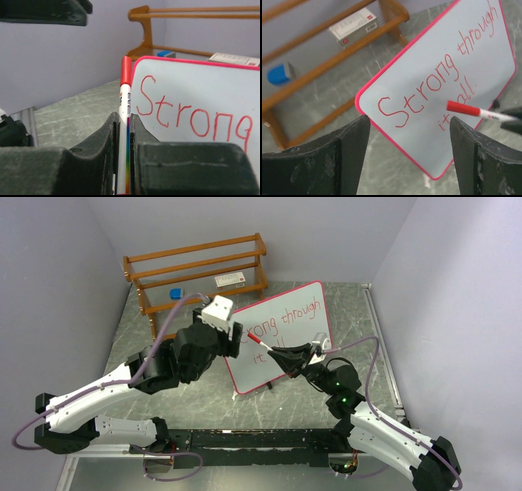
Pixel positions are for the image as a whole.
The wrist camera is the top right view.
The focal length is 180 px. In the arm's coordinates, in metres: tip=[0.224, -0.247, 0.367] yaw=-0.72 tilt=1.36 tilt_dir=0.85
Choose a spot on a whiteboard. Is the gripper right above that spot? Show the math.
Whiteboard: pixel (484, 69)
Where the gripper would land: (413, 159)
Offset right in the image: about 0.179 m
Offset up in the image: about 0.219 m
Image right, in the arm's axes = (cos(yaw), sin(yaw)) = (cos(-0.72), sin(-0.72)) = (0.752, -0.659)
Image up, in the arm's axes = (-sin(yaw), cos(yaw)) = (0.659, 0.752)
Move = offset right * image right + offset up * image up = 0.179 * (0.752, -0.659) + 0.219 * (0.659, 0.752) = (0.279, 0.047) m
Goal = tip + move = (0.224, -0.247) + (0.279, 0.047) = (0.503, -0.200) m
Length of the move = sqrt(0.279^2 + 0.047^2) = 0.283 m
Lined up (within 0.02 m)? 0.283 >= 0.02, so no
